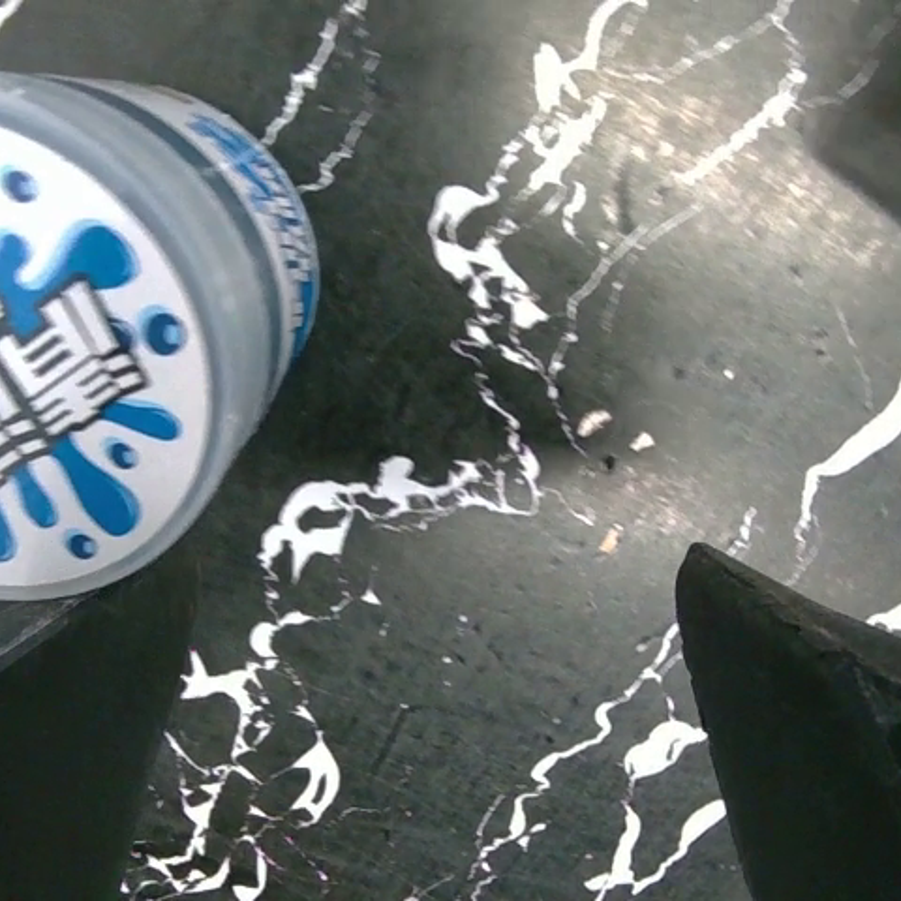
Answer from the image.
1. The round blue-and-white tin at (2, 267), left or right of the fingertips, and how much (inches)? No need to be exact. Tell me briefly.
From here, 2 inches to the left.
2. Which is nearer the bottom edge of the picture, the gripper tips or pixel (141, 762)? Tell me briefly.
Pixel (141, 762) is nearer the bottom of the picture than the gripper tips.
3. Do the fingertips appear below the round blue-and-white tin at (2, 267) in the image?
Yes.
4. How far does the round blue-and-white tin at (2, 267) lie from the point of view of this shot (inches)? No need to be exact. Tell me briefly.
Looks like 4 inches.
